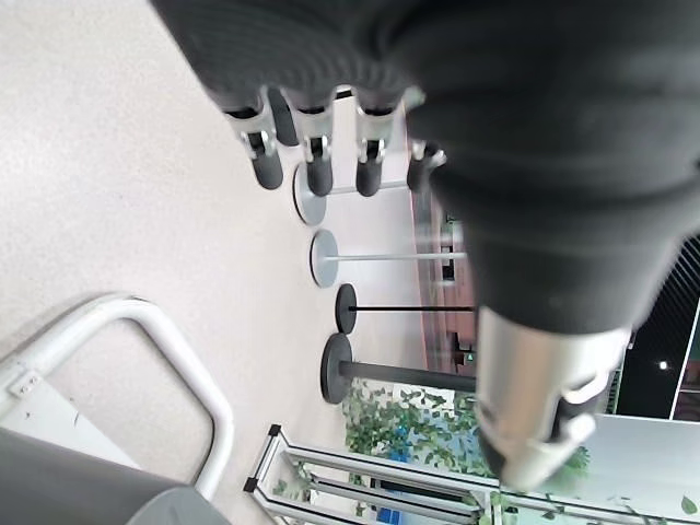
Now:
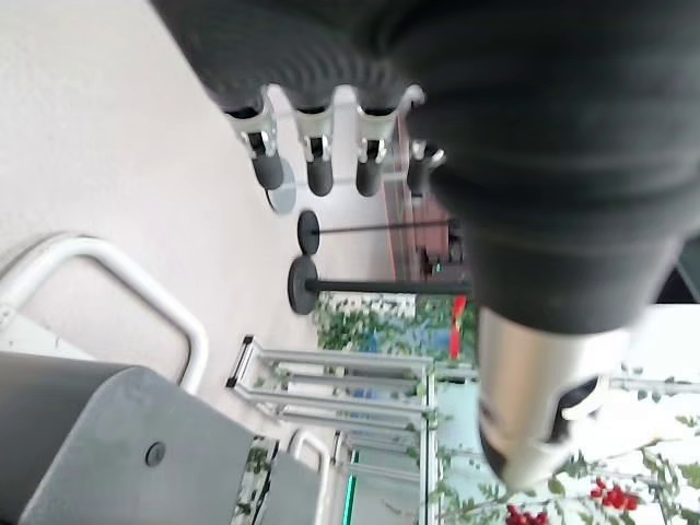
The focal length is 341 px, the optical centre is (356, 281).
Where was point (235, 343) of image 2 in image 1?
[261, 434]
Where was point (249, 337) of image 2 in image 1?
[277, 427]
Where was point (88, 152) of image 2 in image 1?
[157, 217]
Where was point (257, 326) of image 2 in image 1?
[285, 413]
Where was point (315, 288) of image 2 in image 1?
[348, 372]
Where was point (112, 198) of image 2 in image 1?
[169, 263]
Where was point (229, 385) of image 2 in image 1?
[248, 488]
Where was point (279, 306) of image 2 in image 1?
[310, 391]
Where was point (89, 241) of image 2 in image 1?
[136, 303]
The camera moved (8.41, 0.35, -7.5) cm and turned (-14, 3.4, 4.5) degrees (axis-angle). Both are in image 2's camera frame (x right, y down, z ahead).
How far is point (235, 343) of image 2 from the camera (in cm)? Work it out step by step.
Same point in image 1: (261, 434)
Lens distortion: small
Corrected for the turn = (261, 434) rotated by (14, -3.4, -4.5) degrees = (255, 351)
Parallax in x = 255 - 235 = 20 px
Pixels from centre = 255 - 356 = -101 px
Depth = (focal length × move right - pixels from centre × move ahead) / parallax = (341 × 8.41 - (-101) × (-7.5)) / 20 = (2867.81 - 757.5) / 20 = 2110.31 / 20 = 105.5 cm
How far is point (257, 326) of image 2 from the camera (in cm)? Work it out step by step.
Same point in image 1: (285, 413)
Lens distortion: small
Corrected for the turn = (285, 413) rotated by (14, -3.4, -4.5) degrees = (276, 331)
Parallax in x = 276 - 257 = 19 px
Pixels from centre = 276 - 356 = -80 px
Depth = (focal length × move right - pixels from centre × move ahead) / parallax = (341 × 8.41 - (-80) × (-7.5)) / 19 = (2867.81 - 600) / 19 = 2267.81 / 19 = 119.4 cm
